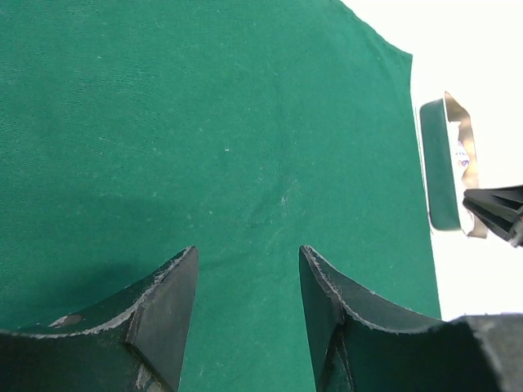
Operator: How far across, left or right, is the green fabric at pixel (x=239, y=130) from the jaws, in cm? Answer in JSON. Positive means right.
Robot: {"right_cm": -1.2}
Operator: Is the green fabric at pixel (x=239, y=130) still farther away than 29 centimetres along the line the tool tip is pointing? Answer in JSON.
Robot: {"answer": false}
